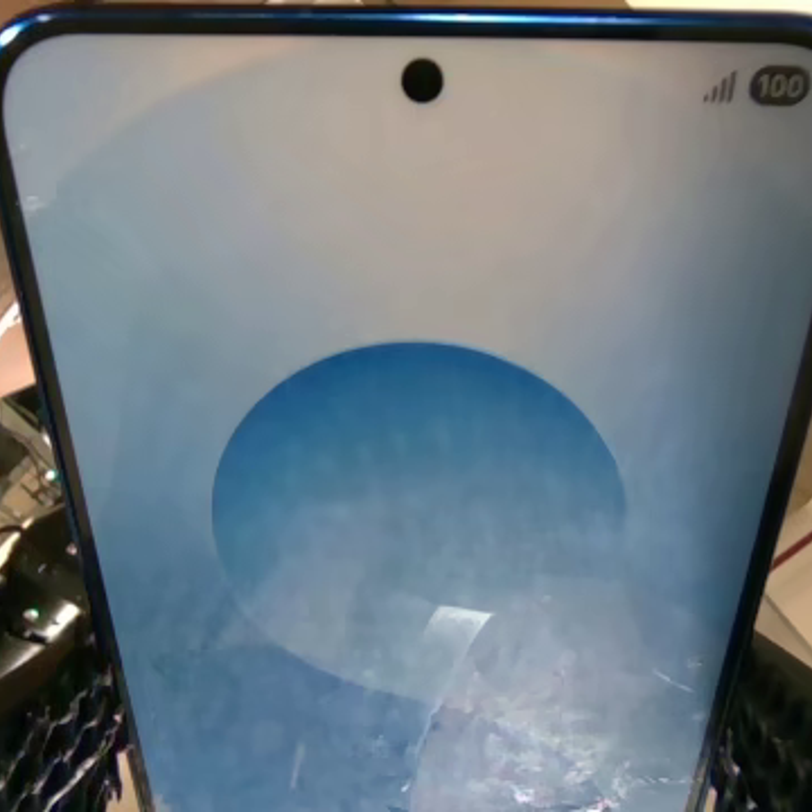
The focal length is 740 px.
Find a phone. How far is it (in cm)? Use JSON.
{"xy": [429, 249], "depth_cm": 7.7}
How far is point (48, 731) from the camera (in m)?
0.083
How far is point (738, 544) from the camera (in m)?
0.090
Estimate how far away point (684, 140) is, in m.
0.072
